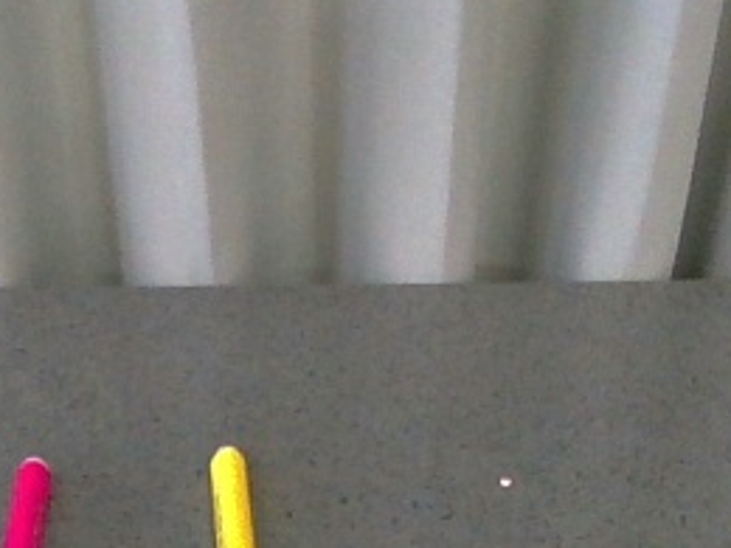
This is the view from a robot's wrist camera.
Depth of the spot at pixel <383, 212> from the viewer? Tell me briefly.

From the viewpoint of this photo, the spot at pixel <383, 212> is 0.674 metres away.

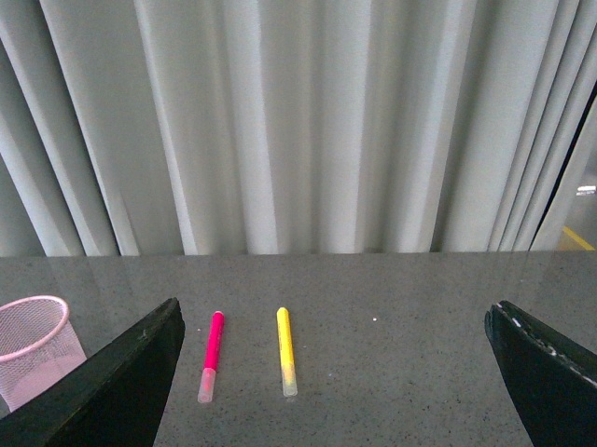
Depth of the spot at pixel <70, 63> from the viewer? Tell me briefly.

From the viewpoint of this photo, the spot at pixel <70, 63> is 0.491 metres away.

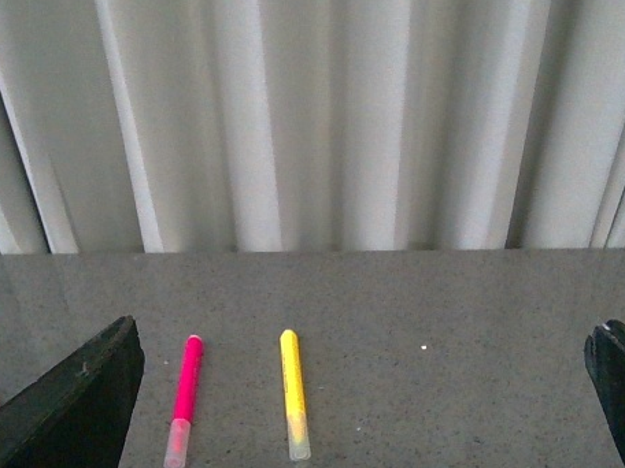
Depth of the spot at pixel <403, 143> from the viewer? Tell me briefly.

From the viewpoint of this photo, the spot at pixel <403, 143> is 0.590 metres away.

